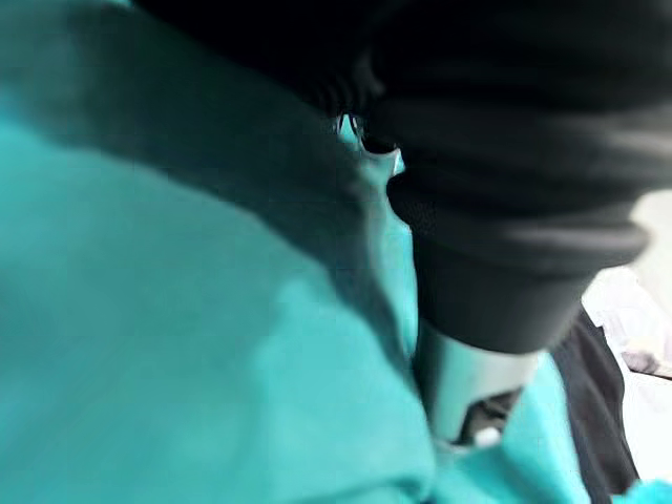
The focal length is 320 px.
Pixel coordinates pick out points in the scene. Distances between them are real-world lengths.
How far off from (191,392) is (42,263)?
43 millimetres

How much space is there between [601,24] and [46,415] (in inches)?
4.07

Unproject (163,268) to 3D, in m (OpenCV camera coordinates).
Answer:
(-0.044, 0.002, 0.076)

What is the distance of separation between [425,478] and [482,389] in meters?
0.02

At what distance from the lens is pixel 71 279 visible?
69 millimetres

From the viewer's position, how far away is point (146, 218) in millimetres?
83

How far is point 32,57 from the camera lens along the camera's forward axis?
0.256 ft

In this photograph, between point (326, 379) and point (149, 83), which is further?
point (149, 83)

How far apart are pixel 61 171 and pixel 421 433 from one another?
107mm

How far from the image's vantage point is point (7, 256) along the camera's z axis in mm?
62

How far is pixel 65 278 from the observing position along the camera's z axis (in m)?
0.07

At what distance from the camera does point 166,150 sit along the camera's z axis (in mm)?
87

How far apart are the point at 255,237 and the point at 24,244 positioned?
1.92 inches

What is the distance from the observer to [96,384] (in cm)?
6.1

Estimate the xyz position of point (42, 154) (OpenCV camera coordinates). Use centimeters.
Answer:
(-7.7, -2.7, 8.0)

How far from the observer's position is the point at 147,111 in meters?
0.09

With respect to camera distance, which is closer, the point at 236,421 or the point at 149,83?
the point at 236,421

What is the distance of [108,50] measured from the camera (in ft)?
0.29

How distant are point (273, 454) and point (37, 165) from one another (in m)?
0.09

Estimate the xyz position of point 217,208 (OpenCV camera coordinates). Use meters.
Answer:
(-0.035, -0.014, 0.086)
